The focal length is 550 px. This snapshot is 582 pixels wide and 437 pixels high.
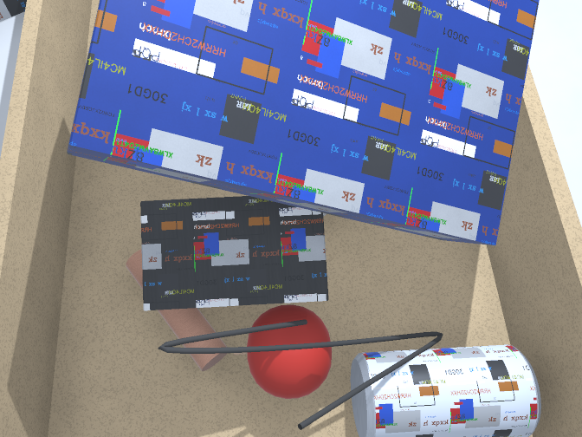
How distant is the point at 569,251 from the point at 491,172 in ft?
0.247

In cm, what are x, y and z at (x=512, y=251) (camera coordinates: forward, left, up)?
(45.6, -18.0, -2.7)

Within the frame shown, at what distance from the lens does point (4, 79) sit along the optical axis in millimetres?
552

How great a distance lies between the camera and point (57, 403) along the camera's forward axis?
16.65 inches

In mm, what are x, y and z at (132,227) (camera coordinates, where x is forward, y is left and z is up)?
(489, 143, -8)

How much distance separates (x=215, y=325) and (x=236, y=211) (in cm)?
12.5

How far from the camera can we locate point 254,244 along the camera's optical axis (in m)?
0.377

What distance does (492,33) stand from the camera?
37.0cm

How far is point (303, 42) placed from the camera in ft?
1.034

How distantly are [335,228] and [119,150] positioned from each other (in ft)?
0.862

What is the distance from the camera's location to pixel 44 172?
0.430 metres

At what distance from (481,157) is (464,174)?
0.018 meters

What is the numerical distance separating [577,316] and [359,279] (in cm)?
17.0

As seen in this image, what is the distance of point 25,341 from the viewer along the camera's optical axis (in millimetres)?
379

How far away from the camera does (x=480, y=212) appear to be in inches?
14.59

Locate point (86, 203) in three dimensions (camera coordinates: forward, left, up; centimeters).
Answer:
(49.6, 18.8, 1.4)

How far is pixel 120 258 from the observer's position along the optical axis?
0.476m
